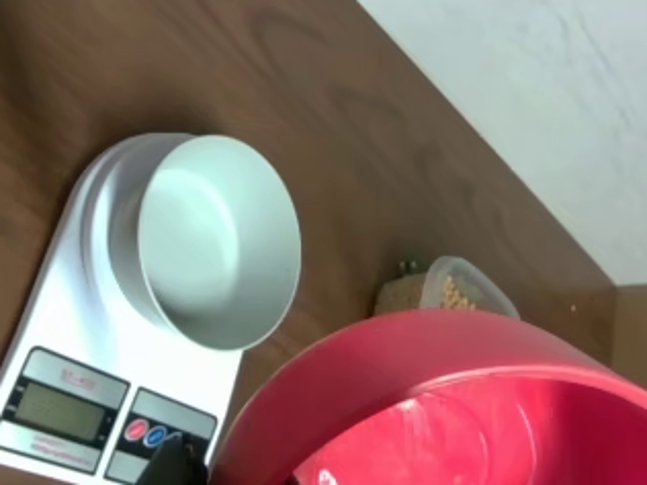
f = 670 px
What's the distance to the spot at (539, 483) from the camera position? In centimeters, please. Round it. Approximately 13 cm.
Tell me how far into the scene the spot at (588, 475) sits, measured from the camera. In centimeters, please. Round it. Its depth is about 12 cm.
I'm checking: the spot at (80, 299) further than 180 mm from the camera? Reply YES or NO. YES.
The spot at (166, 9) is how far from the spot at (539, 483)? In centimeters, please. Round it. Somewhere around 41 cm.
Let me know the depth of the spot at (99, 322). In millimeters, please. Somewhere near 361 mm.
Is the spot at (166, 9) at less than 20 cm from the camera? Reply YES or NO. NO.
